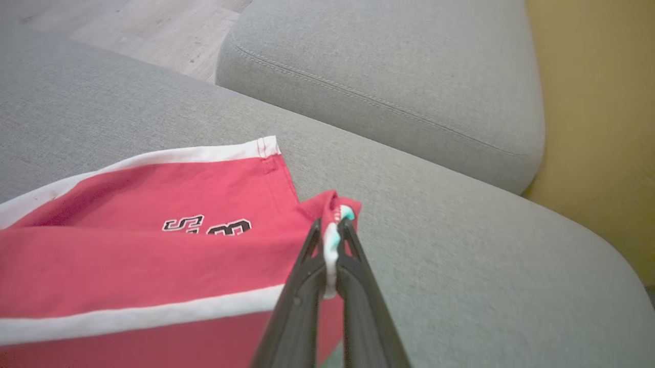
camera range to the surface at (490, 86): 39.1 cm.
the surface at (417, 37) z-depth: 39.6 cm.
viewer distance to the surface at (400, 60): 37.4 cm.
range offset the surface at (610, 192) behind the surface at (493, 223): 7.0 cm.
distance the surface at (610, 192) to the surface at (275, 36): 52.2 cm.
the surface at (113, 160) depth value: 20.8 cm.
